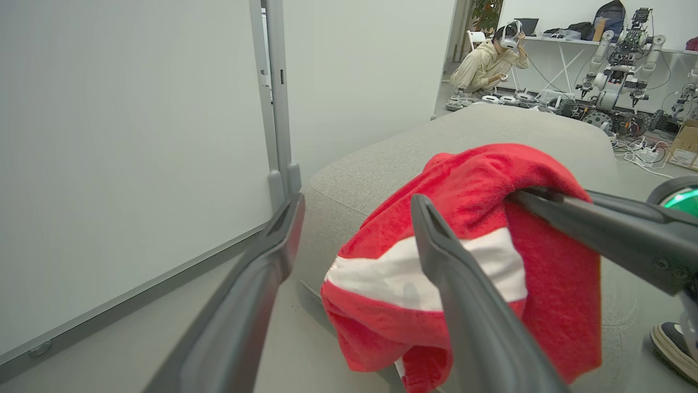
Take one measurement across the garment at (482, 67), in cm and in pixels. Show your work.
True span ~ 64.6 cm
Edges: (454, 85), (511, 50)
Span in the image = sqrt((511 - 454)**2 + (85 - 50)**2) = 67 px
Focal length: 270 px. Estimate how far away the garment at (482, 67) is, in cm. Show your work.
Distance = focal length * true span / span in the image = 270 * 64.6 / 67 = 260.3 cm
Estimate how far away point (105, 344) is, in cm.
56.7
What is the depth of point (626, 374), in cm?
27.4
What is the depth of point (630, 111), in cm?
204.3
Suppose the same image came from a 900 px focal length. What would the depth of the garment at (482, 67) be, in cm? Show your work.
Distance = focal length * true span / span in the image = 900 * 64.6 / 67 = 867.8 cm
